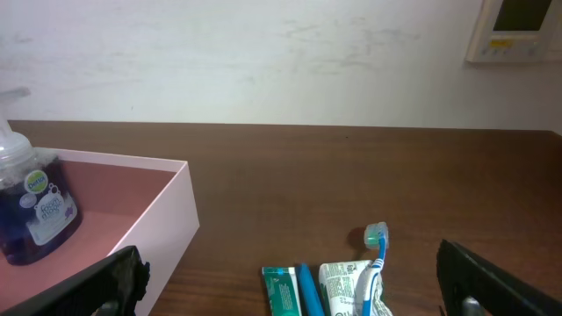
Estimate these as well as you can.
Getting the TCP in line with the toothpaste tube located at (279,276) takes 0.0 in right and 5.9 in down.
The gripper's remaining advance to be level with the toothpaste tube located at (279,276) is 5.1 in.
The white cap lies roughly 12.0 in from the fingertips.
